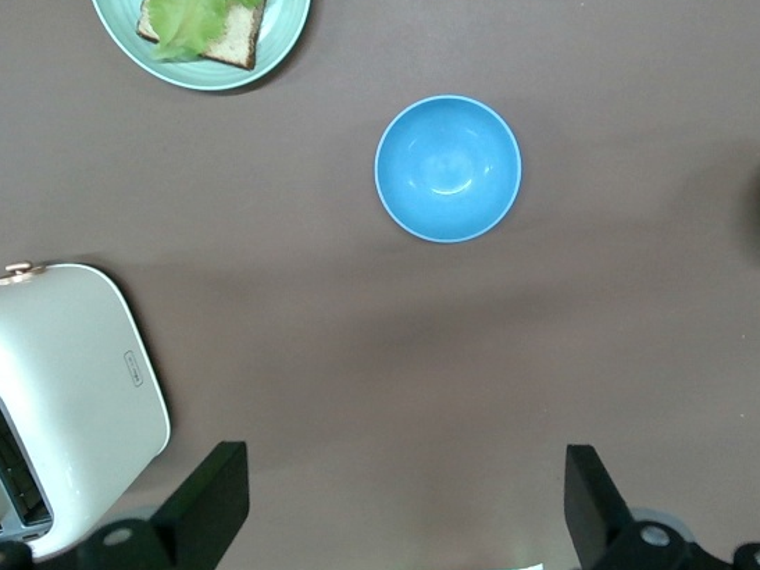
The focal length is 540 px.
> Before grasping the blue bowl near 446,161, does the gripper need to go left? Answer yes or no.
No
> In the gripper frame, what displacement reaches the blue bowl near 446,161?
1.3 cm to the right; 11.8 cm up; 38.3 cm forward
